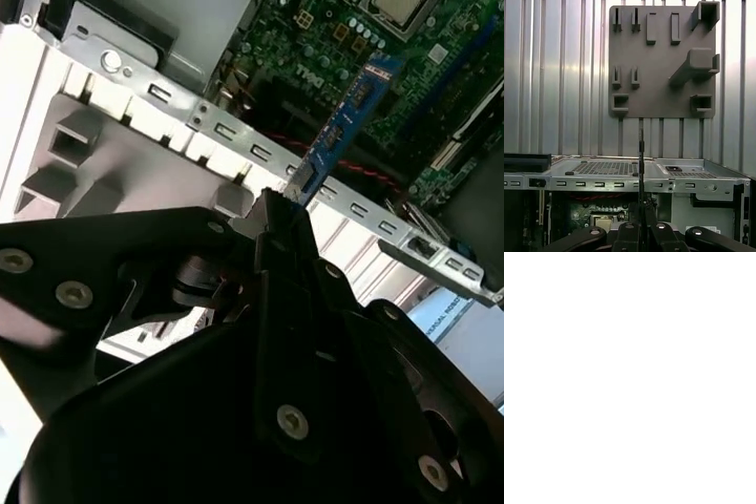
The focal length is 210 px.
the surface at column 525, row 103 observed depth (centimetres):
40.6
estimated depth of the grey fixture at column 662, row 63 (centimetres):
40.3
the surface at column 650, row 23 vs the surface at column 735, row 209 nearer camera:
surface at column 735, row 209
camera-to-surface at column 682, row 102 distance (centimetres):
40.3
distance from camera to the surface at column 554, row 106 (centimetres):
40.6
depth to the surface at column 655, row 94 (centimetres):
40.3
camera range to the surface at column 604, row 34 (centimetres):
40.9
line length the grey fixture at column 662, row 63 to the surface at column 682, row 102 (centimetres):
8.4
